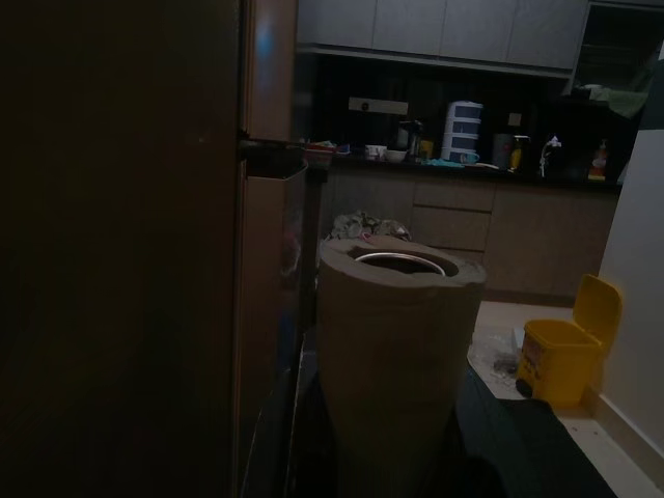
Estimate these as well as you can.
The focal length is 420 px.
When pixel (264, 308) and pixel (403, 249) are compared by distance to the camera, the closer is pixel (403, 249).
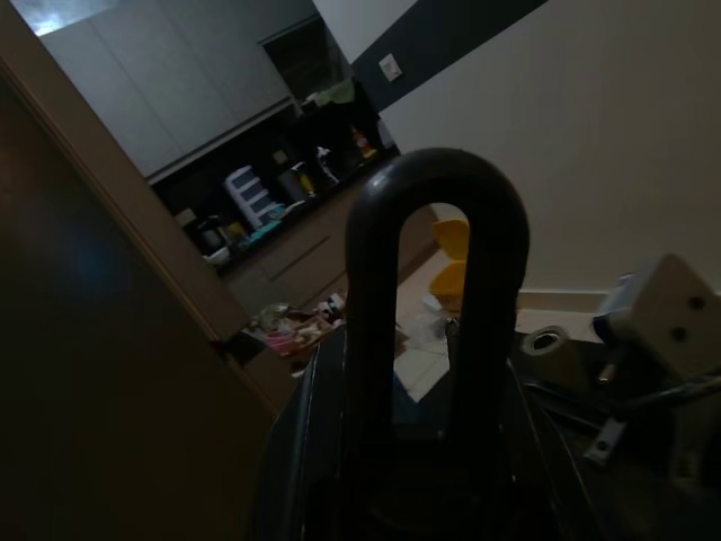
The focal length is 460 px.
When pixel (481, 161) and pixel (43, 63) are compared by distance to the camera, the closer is pixel (481, 161).
